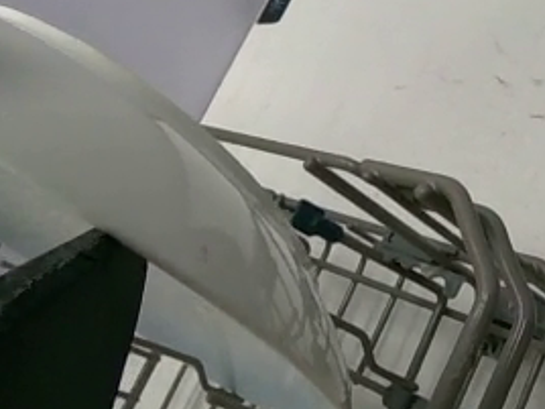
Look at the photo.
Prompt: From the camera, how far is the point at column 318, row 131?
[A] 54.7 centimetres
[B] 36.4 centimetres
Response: A

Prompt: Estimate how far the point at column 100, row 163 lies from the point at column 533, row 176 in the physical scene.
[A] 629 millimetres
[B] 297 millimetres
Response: B

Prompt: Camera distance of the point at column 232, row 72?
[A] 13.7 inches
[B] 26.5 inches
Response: B

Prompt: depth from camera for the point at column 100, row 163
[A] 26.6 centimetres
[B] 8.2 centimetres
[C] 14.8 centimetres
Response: C

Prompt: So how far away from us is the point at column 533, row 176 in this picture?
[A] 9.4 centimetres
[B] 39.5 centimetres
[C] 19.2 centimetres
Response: B

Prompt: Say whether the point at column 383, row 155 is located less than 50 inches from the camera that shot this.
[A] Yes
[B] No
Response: A

